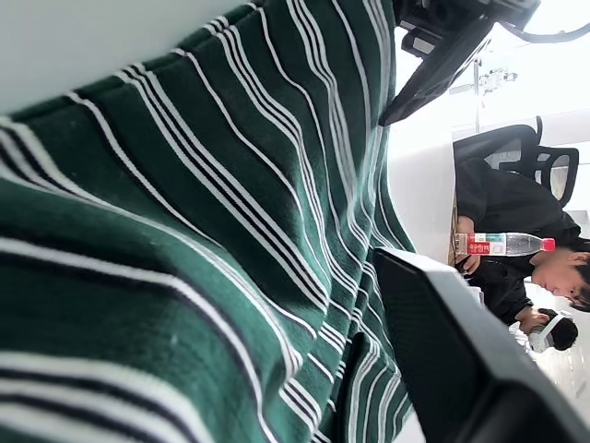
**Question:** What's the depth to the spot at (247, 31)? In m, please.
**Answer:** 0.119 meters.

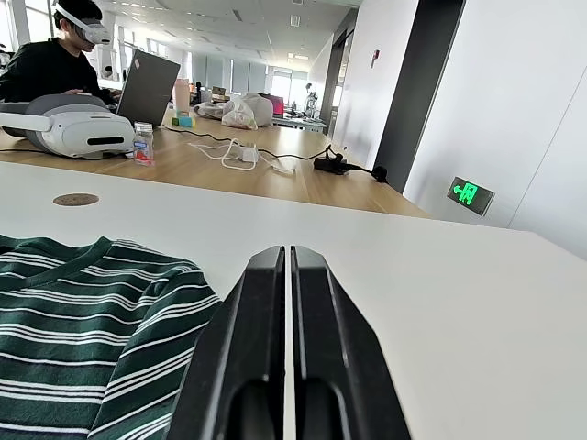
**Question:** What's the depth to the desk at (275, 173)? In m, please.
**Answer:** 0.674 meters.

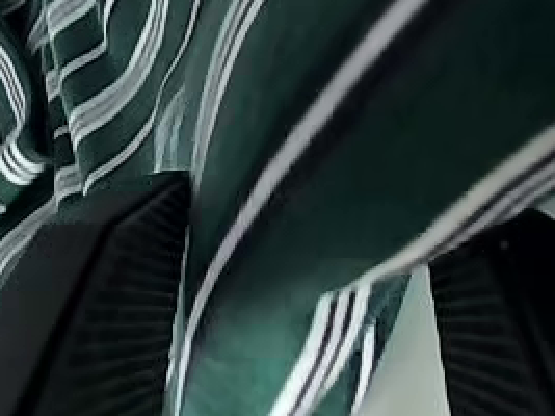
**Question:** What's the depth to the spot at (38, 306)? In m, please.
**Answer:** 0.064 meters.

